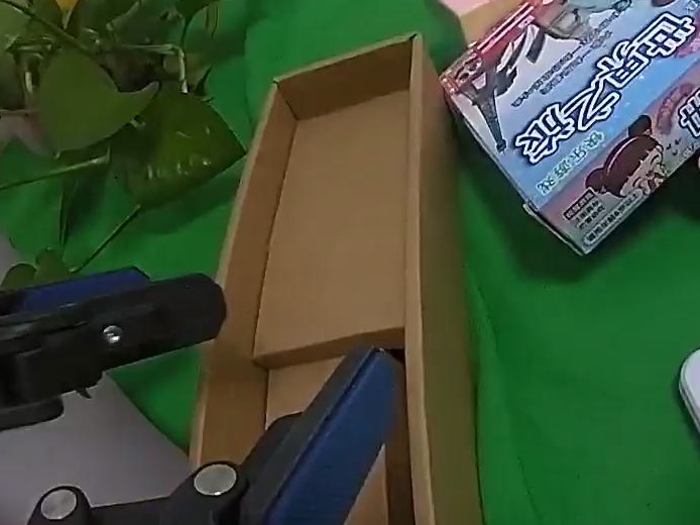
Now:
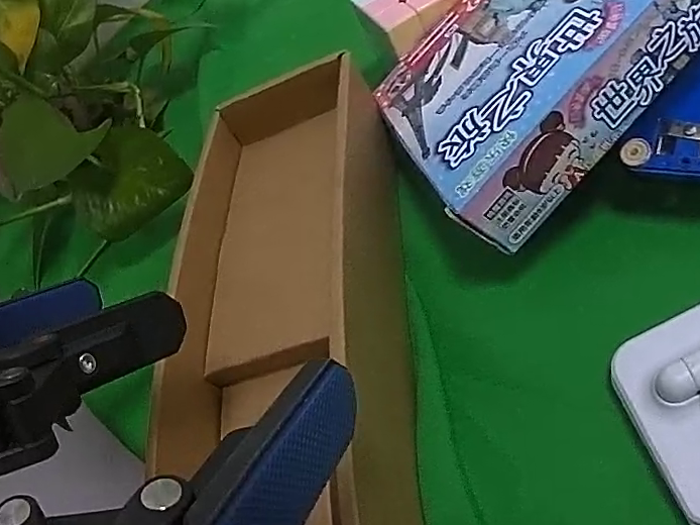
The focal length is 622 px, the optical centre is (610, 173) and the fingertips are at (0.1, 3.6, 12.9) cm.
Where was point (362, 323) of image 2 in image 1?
[435, 315]
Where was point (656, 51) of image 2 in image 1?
out of view
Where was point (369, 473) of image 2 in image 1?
[439, 470]
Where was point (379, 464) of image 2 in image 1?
[442, 459]
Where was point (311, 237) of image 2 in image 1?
[375, 222]
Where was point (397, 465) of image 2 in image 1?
[458, 462]
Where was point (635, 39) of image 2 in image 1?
out of view
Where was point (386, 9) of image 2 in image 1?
out of view
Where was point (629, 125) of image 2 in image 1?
out of view
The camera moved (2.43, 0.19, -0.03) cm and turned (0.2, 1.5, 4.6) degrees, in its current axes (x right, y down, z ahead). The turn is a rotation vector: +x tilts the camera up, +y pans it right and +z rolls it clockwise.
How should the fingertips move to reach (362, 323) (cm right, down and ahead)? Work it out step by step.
Match in image 1: (435, 315)
Lens distortion: too large to triangulate
Depth by eye ≈ 19.0 cm
Right of the camera ≈ -8.2 cm
Down from the camera ≈ 5.0 cm
Offset = (right, down, depth) - fingertips = (-8.2, 5.0, 19.0) - (0.1, 3.6, 12.9) = (-8.3, 1.4, 6.1) cm
Between the fingers? no
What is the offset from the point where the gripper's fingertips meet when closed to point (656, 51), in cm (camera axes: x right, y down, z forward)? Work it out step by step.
Match in image 1: out of view, so can't triangulate
Depth by eye ≈ 23.2 cm
Right of the camera = (x - centre x) × depth / focal length = (656 - 610) × 23.2 / 622 = 1.7 cm
Down from the camera = (y - centre y) × depth / focal length = (51 - 173) × 23.2 / 622 = -4.6 cm
Offset = (right, down, depth) - fingertips = (1.7, -4.6, 23.2) - (0.1, 3.6, 12.9) = (1.6, -8.2, 10.3) cm
Between the fingers? no
